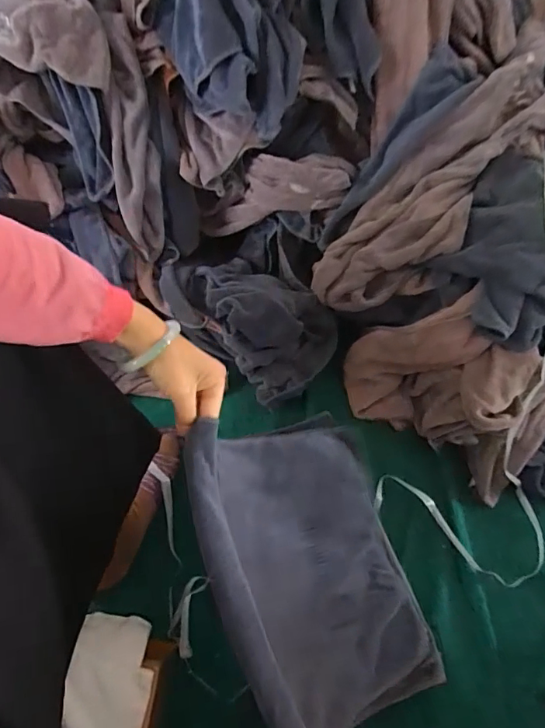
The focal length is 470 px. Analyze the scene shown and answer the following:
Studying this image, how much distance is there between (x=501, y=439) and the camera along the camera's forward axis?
0.640 meters

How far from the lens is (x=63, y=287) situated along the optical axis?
33.9cm

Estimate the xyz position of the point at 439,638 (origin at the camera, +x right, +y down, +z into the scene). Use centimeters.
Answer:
(21.3, 35.1, 58.5)

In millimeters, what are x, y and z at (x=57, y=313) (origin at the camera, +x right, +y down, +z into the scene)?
(-160, -37, 342)

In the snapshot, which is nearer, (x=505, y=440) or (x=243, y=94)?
(x=243, y=94)

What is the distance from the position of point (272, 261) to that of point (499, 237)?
0.310 metres

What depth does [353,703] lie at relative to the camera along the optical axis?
1.557ft

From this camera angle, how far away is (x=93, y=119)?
0.605m

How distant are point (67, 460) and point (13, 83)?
0.494 metres

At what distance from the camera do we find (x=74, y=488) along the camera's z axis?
439 millimetres

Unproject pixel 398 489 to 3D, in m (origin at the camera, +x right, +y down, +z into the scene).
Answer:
(0.177, 0.178, 0.655)

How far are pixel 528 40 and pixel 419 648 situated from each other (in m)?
0.834

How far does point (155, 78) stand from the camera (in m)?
0.608

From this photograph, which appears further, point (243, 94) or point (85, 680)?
point (243, 94)

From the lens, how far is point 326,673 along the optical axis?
1.591 ft

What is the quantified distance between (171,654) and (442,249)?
62.0 centimetres

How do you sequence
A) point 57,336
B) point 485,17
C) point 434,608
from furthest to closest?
point 485,17, point 434,608, point 57,336

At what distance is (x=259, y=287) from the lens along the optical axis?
0.650m

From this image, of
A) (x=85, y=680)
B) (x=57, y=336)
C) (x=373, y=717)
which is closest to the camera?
(x=57, y=336)

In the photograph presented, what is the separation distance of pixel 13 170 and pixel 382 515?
0.712 metres

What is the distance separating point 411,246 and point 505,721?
0.597m

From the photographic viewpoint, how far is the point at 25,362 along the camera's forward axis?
1.283 ft

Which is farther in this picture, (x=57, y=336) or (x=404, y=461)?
(x=404, y=461)
